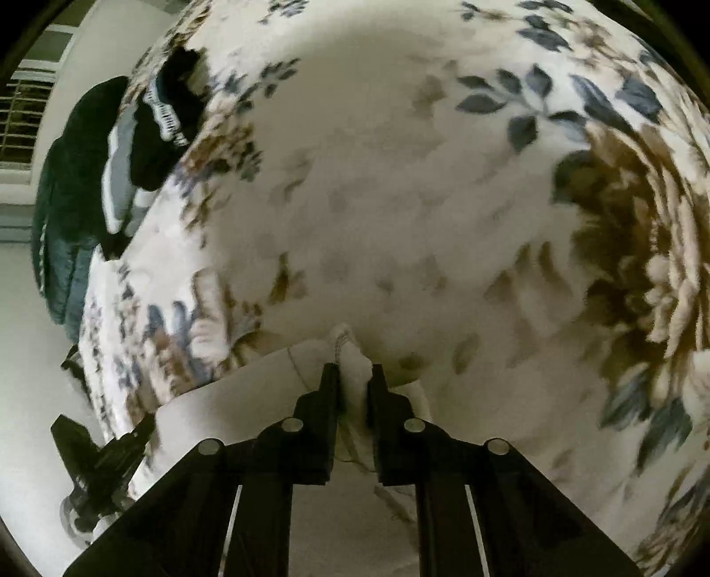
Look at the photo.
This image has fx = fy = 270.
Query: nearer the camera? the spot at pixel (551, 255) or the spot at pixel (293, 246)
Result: The nearer to the camera, of the spot at pixel (551, 255) and the spot at pixel (293, 246), is the spot at pixel (551, 255).
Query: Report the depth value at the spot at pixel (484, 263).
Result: The range from the camera to the spot at pixel (484, 263) is 4.9 inches.
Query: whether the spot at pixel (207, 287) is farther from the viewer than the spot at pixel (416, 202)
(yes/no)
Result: yes
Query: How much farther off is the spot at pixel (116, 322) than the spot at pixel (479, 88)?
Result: The depth of the spot at pixel (116, 322) exceeds that of the spot at pixel (479, 88) by 9.0 inches.
